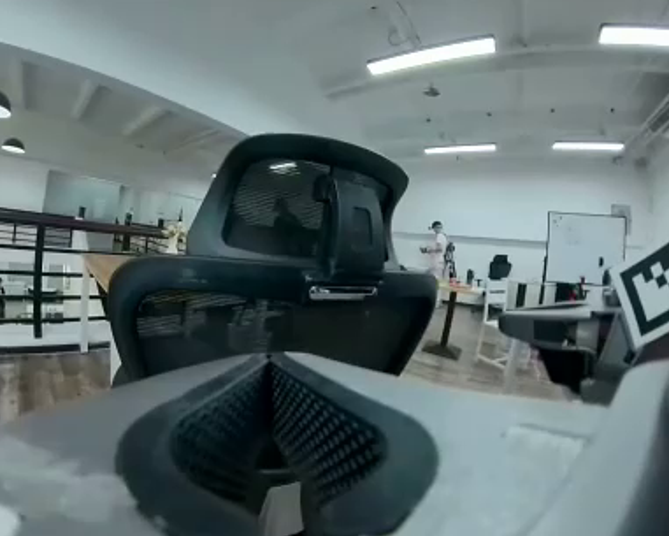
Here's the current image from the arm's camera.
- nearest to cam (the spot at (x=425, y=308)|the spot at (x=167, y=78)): The spot at (x=425, y=308)
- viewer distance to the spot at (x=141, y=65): 1.32 metres
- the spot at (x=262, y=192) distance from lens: 0.32 metres
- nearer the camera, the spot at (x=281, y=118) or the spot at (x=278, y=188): The spot at (x=278, y=188)
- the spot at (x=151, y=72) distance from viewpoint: 1.41 metres
